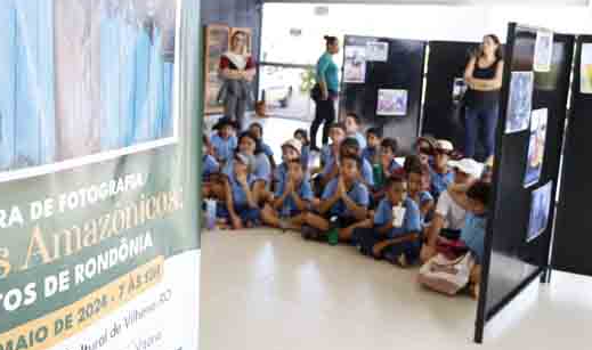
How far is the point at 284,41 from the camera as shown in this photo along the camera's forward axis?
12482 mm

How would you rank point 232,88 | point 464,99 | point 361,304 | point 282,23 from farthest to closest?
point 282,23
point 232,88
point 464,99
point 361,304

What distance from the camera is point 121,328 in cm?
149

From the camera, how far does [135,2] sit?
137cm

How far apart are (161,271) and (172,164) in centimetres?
25

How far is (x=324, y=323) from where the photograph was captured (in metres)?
3.98

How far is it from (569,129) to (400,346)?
186cm

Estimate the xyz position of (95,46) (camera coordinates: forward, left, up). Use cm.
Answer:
(128, 38, 24)

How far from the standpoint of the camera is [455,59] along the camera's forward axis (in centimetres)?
804

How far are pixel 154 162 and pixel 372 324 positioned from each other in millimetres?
2755

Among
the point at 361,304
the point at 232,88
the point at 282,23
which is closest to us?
the point at 361,304

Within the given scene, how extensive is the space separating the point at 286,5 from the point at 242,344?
9.58m

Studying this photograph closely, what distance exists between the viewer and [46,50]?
1175mm

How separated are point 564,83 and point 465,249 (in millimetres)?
1204

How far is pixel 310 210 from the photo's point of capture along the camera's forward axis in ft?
19.2

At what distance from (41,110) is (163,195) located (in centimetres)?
44

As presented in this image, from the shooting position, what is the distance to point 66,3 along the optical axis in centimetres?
120

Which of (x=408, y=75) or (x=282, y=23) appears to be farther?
(x=282, y=23)

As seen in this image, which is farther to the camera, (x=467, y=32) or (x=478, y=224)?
(x=467, y=32)

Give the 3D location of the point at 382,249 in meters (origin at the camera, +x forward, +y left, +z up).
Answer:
(5.23, -0.64, -0.55)

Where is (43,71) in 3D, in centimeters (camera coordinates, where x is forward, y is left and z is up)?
(118, 44, 18)

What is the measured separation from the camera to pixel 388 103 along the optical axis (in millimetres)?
8172

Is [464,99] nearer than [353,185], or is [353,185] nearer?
[353,185]
